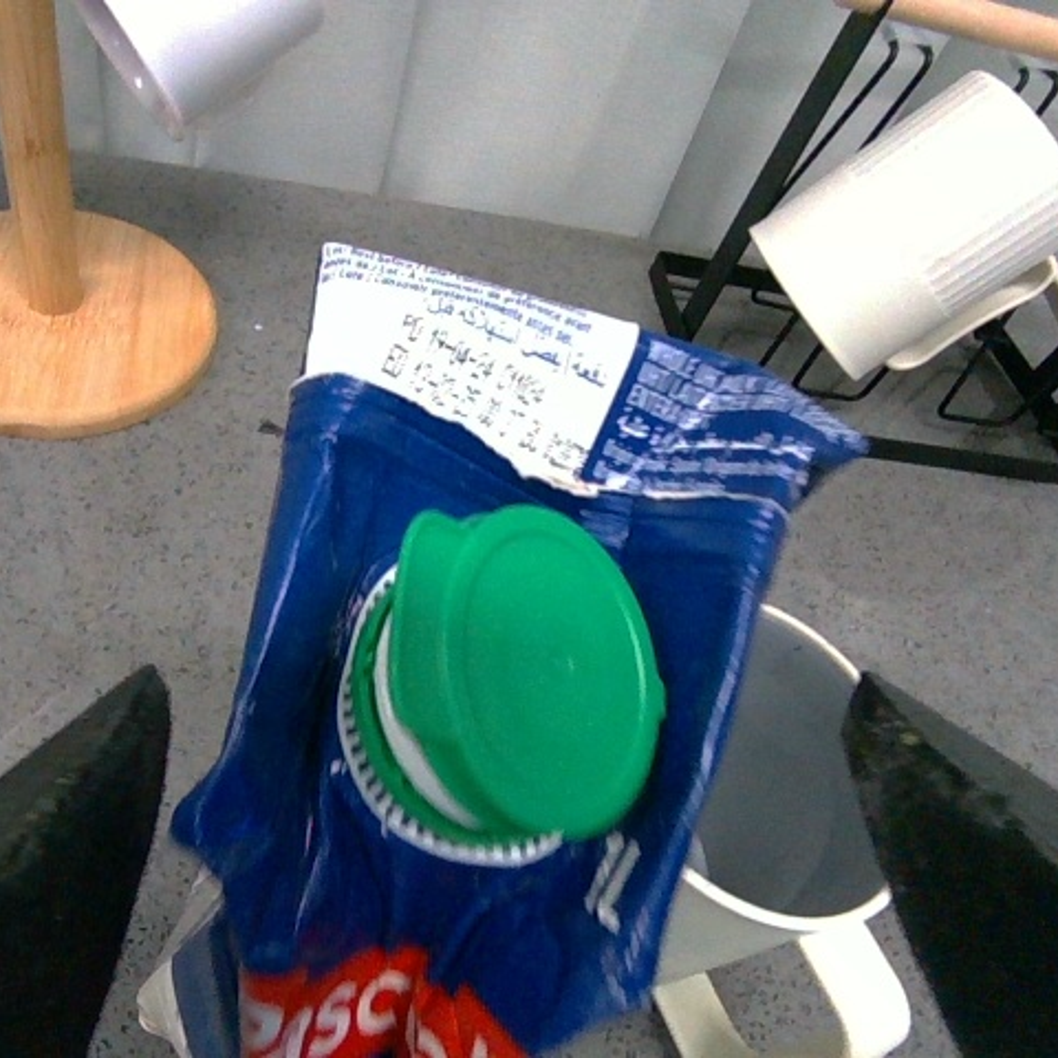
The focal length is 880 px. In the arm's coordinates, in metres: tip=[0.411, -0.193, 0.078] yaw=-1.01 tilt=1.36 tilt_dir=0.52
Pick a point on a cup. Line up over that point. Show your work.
Cup: pixel (933, 232)
Where the gripper would land: (508, 702)
Gap right in the image ≈ 0.191 m
Gap up in the image ≈ 0.264 m
Image right, in the arm's axes = (cos(yaw), sin(yaw)) = (cos(-1.01), sin(-1.01)) = (0.532, -0.847)
Image up, in the arm's axes = (-sin(yaw), cos(yaw)) = (0.847, 0.532)
Move = gap right × image right + gap up × image up = 0.191 × (0.532, -0.847) + 0.264 × (0.847, 0.532) = (0.325, -0.021) m
Target = tip + move = (0.411, -0.193) + (0.325, -0.021) = (0.736, -0.214) m
Length of the move = √(0.325² + (-0.021)²) = 0.326 m
Already lined up (within 0.02 m)? 0.326 ≥ 0.02, so no
